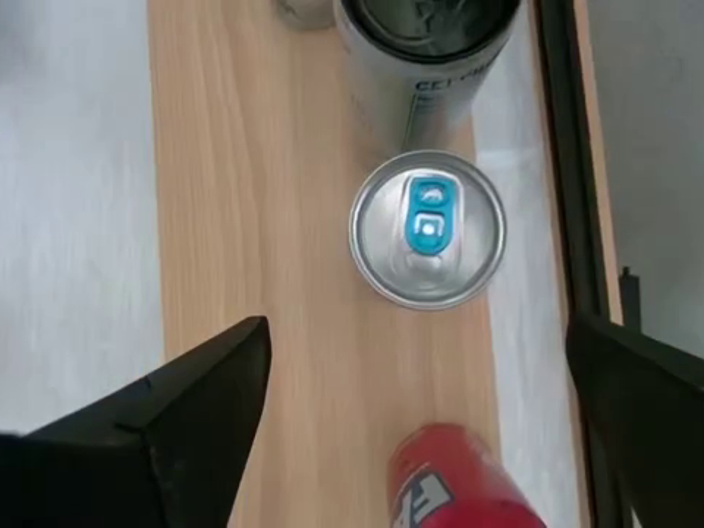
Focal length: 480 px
Seen from the camera, of the surface at (665, 289) and the surface at (8, 346) the further one is the surface at (665, 289).
From the camera, the surface at (279, 376) is more distant than the surface at (603, 357) by 0.200 metres.
Measured from the camera, the surface at (213, 128) is 0.298 metres away.
The distance from the camera to the surface at (373, 402) is 0.287 metres.
The surface at (229, 354) sits 0.083 metres from the camera.
